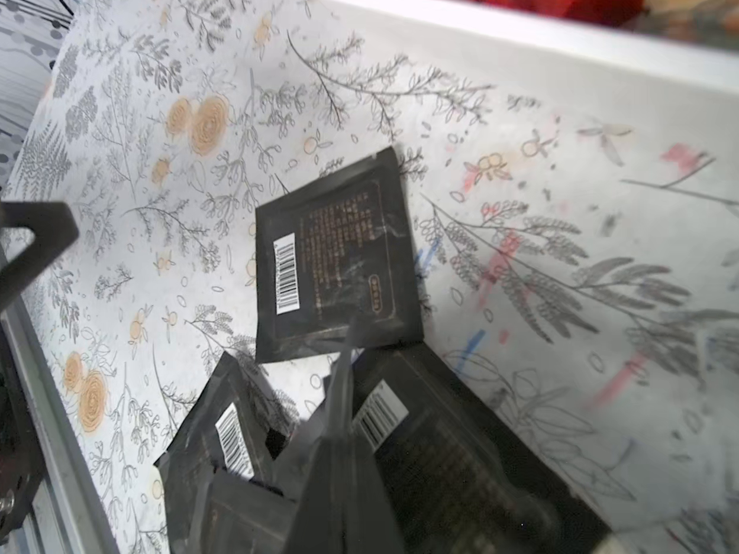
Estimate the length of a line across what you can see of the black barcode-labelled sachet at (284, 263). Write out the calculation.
Real size ≈ 3.6 cm
Edges: (283, 237), (288, 311)
Size in the image = sqrt((288 - 283)^2 + (311 - 237)^2) = 74 px
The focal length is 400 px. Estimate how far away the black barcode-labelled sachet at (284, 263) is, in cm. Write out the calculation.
Depth = focal length * real size / size in the image = 400 * 3.6 / 74 = 19.5 cm
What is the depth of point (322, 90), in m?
0.216
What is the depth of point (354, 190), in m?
0.186
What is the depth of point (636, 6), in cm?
12.4
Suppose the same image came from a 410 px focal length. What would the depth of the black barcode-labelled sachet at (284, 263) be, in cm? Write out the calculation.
Depth = focal length * real size / size in the image = 410 * 3.6 / 74 = 19.9 cm
